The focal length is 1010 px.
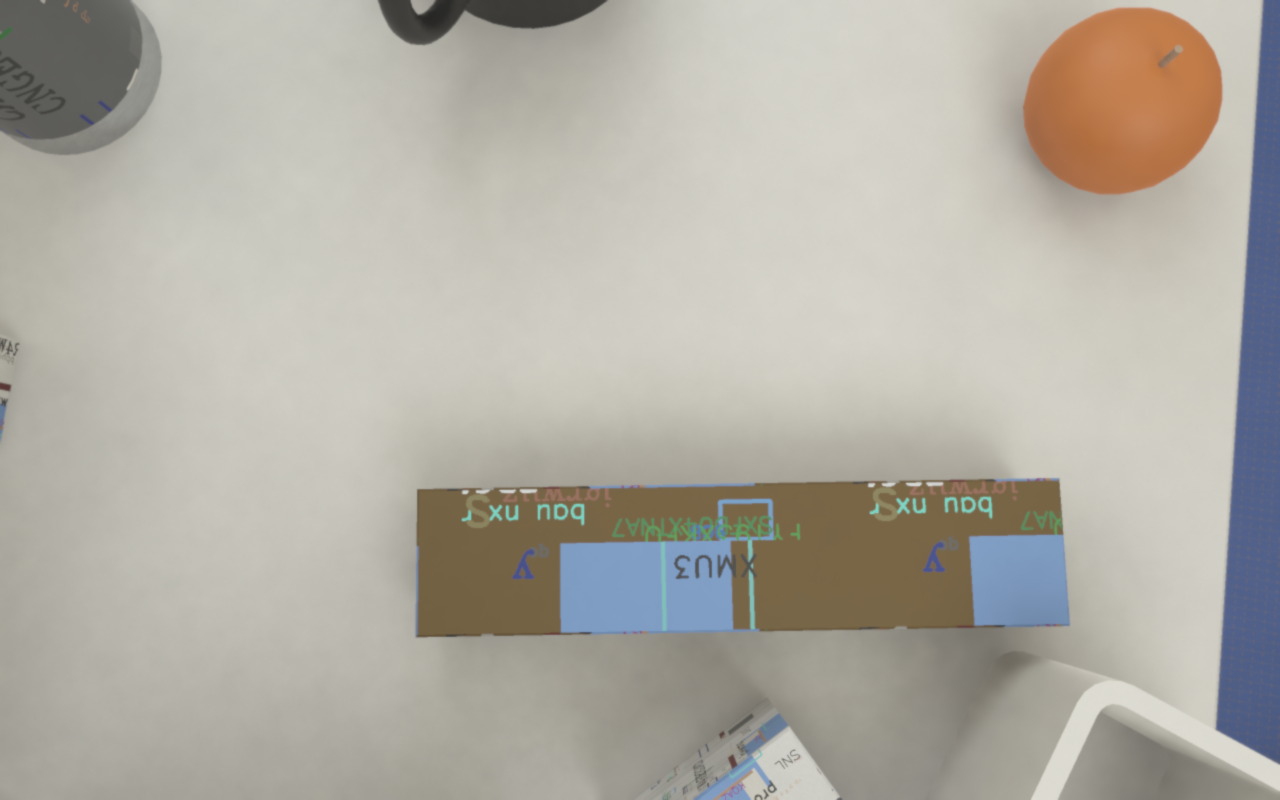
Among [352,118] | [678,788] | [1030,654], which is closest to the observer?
[678,788]

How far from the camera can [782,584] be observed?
315mm

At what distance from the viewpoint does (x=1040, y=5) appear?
379 mm

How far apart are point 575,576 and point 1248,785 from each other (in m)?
0.207

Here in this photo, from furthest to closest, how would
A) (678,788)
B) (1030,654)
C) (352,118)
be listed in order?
1. (352,118)
2. (1030,654)
3. (678,788)

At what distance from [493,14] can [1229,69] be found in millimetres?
275

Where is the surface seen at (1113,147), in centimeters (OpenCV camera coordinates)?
(15.3, -8.1, 32.5)

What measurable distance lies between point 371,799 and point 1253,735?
4.178ft

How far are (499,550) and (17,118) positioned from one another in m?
0.220

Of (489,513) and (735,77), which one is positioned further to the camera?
(735,77)

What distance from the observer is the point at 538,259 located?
1.204 feet

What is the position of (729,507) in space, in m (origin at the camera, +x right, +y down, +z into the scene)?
(0.028, 0.034, 0.318)

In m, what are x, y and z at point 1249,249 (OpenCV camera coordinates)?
(0.805, -0.199, 1.330)

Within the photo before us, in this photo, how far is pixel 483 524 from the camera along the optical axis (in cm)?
31.8

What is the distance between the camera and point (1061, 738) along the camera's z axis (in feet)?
0.903

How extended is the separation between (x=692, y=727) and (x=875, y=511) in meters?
0.099

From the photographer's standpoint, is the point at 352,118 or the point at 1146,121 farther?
the point at 352,118

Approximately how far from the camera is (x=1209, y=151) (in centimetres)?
37.2

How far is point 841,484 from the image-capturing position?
1.047ft

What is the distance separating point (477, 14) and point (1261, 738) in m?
1.328

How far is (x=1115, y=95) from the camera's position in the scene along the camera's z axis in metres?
0.319

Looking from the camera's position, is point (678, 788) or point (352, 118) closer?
point (678, 788)

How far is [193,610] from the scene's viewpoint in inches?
13.80
